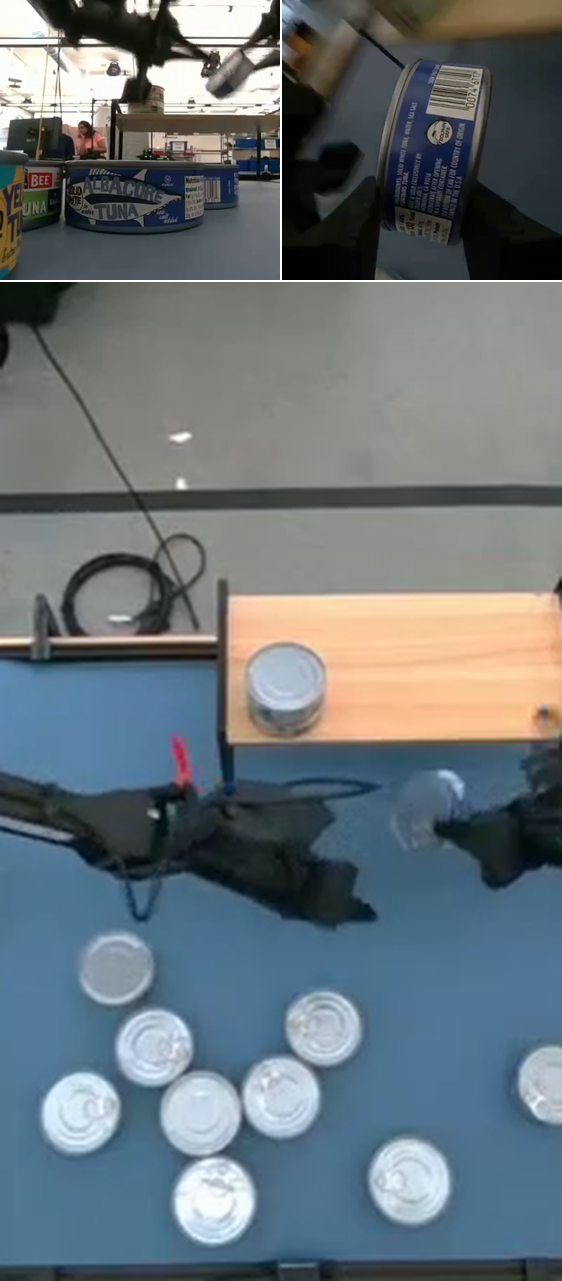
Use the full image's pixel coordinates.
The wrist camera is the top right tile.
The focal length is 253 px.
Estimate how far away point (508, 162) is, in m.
0.29
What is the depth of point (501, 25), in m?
0.37
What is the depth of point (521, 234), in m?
0.06
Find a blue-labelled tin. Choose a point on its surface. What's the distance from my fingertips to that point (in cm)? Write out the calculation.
Where the fingertips would meet: at (413, 184), depth ~ 10.9 cm
Blue-labelled tin: at (433, 168), depth ~ 9.3 cm
Forward = object depth - fingertip depth = 9.3 - 10.9 = -1.6 cm
Right of the fingertips ~ 0.6 cm
Down from the fingertips ~ -0.9 cm
Total distance = sqrt(forward**2 + right**2 + down**2) = sqrt((-1.6)**2 + 0.6**2 + (-0.9)**2) = 1.9 cm
